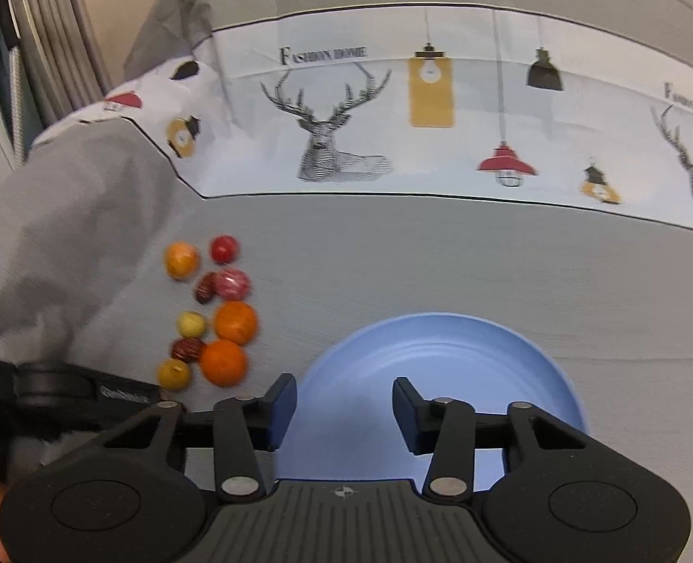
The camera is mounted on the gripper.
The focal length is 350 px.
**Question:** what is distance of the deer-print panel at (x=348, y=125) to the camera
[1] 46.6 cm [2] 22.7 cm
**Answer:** [1]

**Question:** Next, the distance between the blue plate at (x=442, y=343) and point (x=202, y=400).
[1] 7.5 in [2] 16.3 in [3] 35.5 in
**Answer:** [1]

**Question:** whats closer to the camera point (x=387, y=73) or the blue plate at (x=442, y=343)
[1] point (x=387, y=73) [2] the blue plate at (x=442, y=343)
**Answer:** [2]

